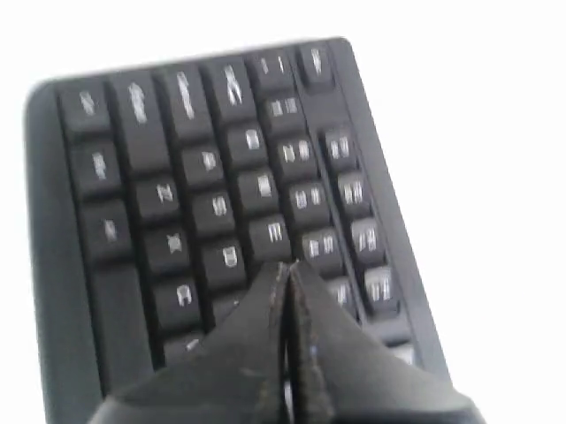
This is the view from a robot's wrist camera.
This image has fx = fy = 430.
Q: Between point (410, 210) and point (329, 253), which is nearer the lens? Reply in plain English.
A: Of point (329, 253) and point (410, 210), the camera is closer to point (329, 253).
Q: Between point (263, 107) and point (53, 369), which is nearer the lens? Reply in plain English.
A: Of point (53, 369) and point (263, 107), the camera is closer to point (53, 369).
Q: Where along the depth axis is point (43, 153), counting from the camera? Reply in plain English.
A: The camera depth at point (43, 153) is 6.6 in.
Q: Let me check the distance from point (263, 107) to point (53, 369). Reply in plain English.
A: The estimated distance from point (53, 369) to point (263, 107) is 4.8 in.
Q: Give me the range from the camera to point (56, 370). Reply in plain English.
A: From the viewpoint of this photo, point (56, 370) is 6.0 in away.
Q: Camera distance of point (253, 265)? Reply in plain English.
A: Along the camera's viewing axis, point (253, 265) is 6.5 in out.
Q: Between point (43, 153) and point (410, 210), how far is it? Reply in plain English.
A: Measured point to point, point (410, 210) and point (43, 153) are 6.1 in apart.
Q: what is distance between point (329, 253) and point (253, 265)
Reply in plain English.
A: The segment joining point (329, 253) and point (253, 265) has a length of 1.2 in.
